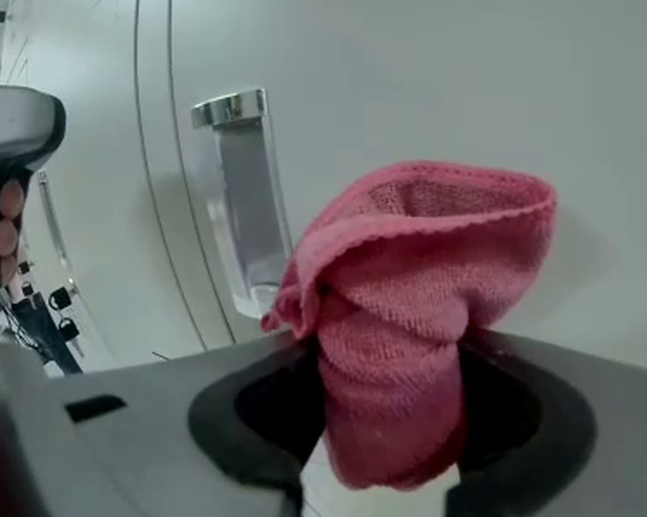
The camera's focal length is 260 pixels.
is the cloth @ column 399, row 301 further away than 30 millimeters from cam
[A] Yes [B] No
A
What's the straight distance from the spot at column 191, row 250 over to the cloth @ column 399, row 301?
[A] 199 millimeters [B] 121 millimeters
B
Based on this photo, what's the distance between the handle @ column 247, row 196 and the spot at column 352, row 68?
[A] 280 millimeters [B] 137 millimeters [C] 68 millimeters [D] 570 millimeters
C
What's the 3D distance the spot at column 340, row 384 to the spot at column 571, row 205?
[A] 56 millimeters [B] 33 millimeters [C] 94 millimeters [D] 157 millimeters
C
